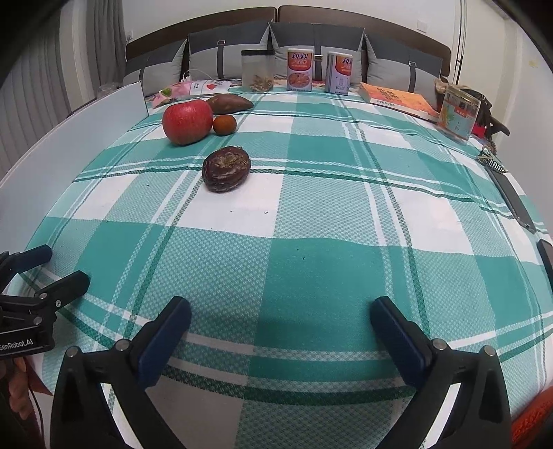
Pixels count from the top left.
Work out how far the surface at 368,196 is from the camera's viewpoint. approximately 6.7 in
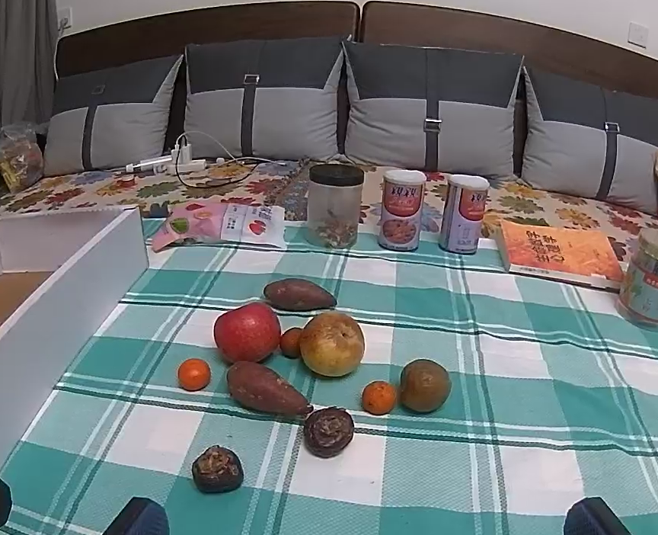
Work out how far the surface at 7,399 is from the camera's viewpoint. approximately 14.0 in
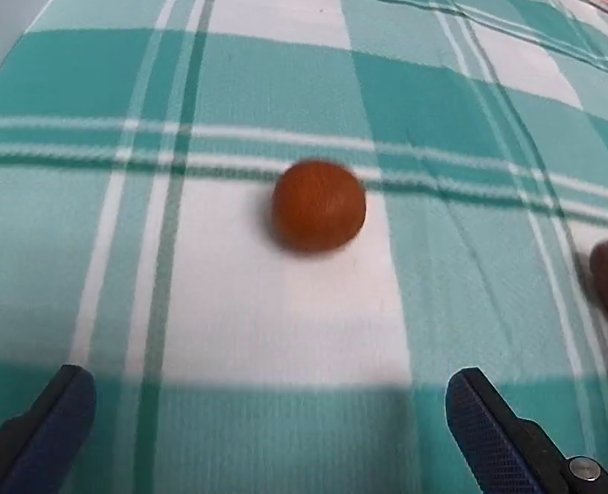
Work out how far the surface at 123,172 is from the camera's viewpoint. approximately 6.3 in
